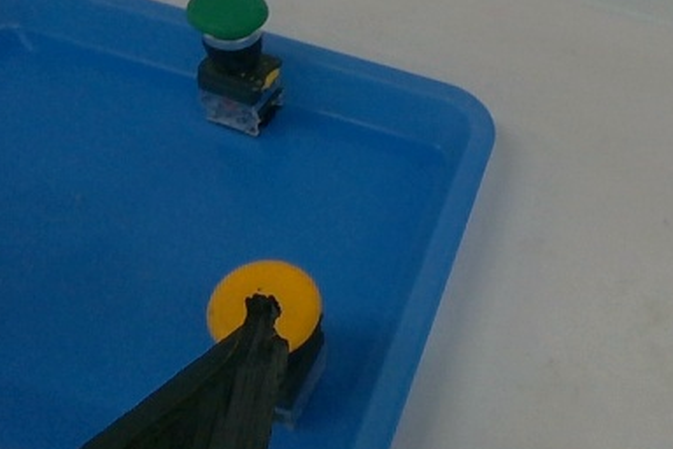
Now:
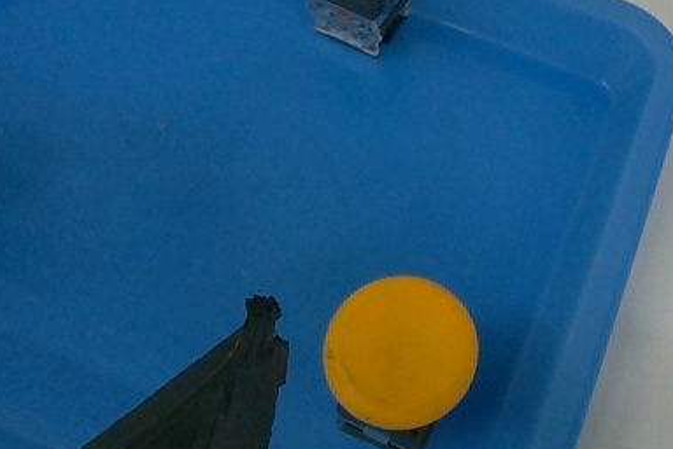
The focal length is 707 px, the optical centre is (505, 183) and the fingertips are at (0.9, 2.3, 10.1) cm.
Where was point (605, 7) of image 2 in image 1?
[433, 89]
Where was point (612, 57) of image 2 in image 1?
[442, 126]
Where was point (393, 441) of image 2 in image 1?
[276, 406]
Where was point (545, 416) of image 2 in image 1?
[384, 375]
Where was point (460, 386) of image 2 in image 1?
[306, 329]
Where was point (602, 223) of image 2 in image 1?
[428, 241]
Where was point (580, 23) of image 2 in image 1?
[415, 102]
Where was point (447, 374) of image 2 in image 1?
[297, 319]
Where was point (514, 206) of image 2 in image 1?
[367, 241]
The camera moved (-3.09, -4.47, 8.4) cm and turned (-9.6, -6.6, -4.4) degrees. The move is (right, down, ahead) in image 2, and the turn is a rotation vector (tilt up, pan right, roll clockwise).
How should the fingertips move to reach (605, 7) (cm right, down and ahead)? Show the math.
In image 1: (433, 89)
Lens distortion: small
Corrected for the turn = (433, 89) rotated by (9.6, 6.6, 4.4) degrees = (526, -37)
Disparity in x = 526 - 605 = -79 px
Pixels from centre = 526 - 505 = 21 px
Depth = (focal length * move right - pixels from centre * move ahead) / disparity = (707 * (-3.09) - 21 * 8.4) / (-79) = (-2184.63 - 176.4) / (-79) = -2361.03 / (-79) = 29.9 cm
Right of the camera = (x - centre x) * depth / focal length = (605 - 505) * 29.9 / 707 = 4.2 cm
Down from the camera = (y - centre y) * depth / focal length = (7 - 183) * 29.9 / 707 = -7.4 cm
From the fingertips = (right, down, depth) - fingertips = (4.2, -7.4, 29.9) - (0.9, 2.3, 10.1) = (3.3, -9.7, 19.8) cm
Between the fingers? no
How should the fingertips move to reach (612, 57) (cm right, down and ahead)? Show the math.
In image 1: (442, 126)
Lens distortion: small
Corrected for the turn = (442, 126) rotated by (9.6, 6.6, 4.4) degrees = (532, 3)
Disparity in x = 532 - 612 = -80 px
Pixels from centre = 532 - 505 = 27 px
Depth = (focal length * move right - pixels from centre * move ahead) / disparity = (707 * (-3.09) - 27 * 8.4) / (-80) = (-2184.63 - 226.8) / (-80) = -2411.43 / (-80) = 30.1 cm
Right of the camera = (x - centre x) * depth / focal length = (612 - 505) * 30.1 / 707 = 4.6 cm
Down from the camera = (y - centre y) * depth / focal length = (57 - 183) * 30.1 / 707 = -5.4 cm
From the fingertips = (right, down, depth) - fingertips = (4.6, -5.4, 30.1) - (0.9, 2.3, 10.1) = (3.7, -7.7, 20.0) cm
Between the fingers? no
